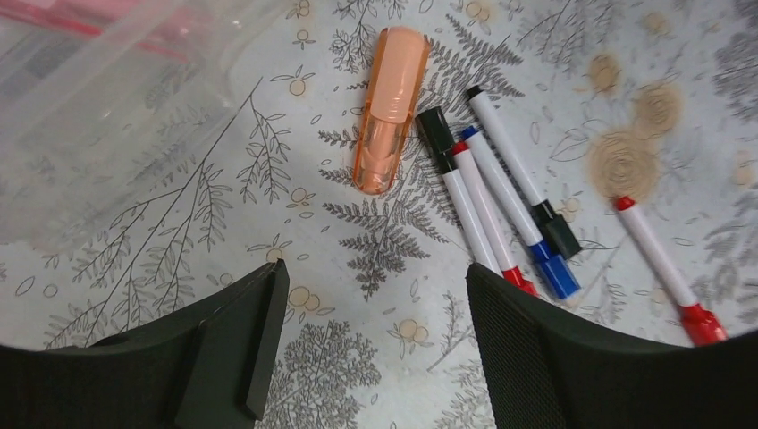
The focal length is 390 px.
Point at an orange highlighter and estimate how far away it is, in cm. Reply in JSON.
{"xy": [386, 107], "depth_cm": 19.1}
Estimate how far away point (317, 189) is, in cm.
20.0
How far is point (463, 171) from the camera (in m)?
0.20
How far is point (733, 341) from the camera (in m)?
0.04
